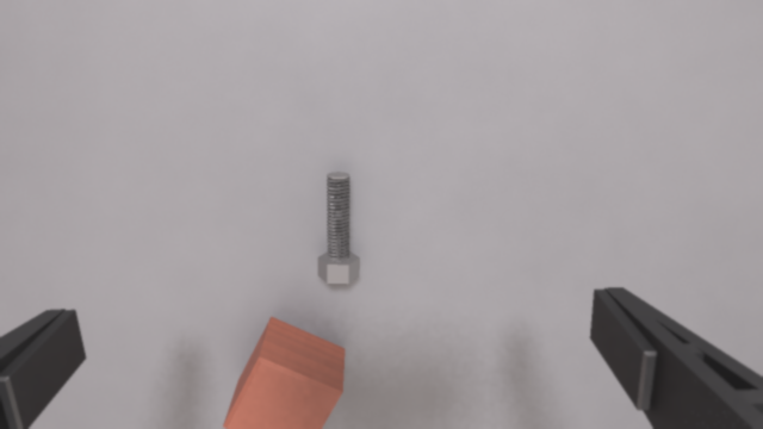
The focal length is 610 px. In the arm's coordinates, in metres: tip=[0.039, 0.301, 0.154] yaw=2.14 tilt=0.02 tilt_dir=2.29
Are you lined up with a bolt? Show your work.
Bolt: at (339, 252)
Where the gripper would land: (345, 209)
Gap right in the image: about -0.002 m
Gap up in the image: about -0.014 m
Image right, in the arm's axes = (cos(yaw), sin(yaw)) = (cos(2.14), sin(2.14)) = (-0.539, 0.842)
Image up, in the arm's axes = (-sin(yaw), cos(yaw)) = (-0.842, -0.539)
Move = gap right * image right + gap up * image up = -0.002 * (-0.539, 0.842) + (-0.014) * (-0.842, -0.539) = (0.013, 0.006) m
Goal = tip + move = (0.039, 0.301) + (0.013, 0.006) = (0.052, 0.307) m
Distance to move = sqrt(0.013^2 + 0.006^2) = 0.014 m
Lined up (within 0.02 m)? 0.014 < 0.02, so yes
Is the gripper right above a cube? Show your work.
Cube: at (287, 381)
Where the gripper would land: (345, 209)
Gap right in the image: about -0.020 m
Gap up in the image: about -0.050 m
Image right, in the arm's axes = (cos(yaw), sin(yaw)) = (cos(2.14), sin(2.14)) = (-0.539, 0.842)
Image up, in the arm's axes = (-sin(yaw), cos(yaw)) = (-0.842, -0.539)
Move = gap right * image right + gap up * image up = -0.020 * (-0.539, 0.842) + (-0.050) * (-0.842, -0.539) = (0.053, 0.010) m
Goal = tip + move = (0.039, 0.301) + (0.053, 0.010) = (0.092, 0.311) m
Distance to move = sqrt(0.053^2 + 0.010^2) = 0.054 m
Lined up (within 0.02 m)? 0.054 >= 0.02, so no
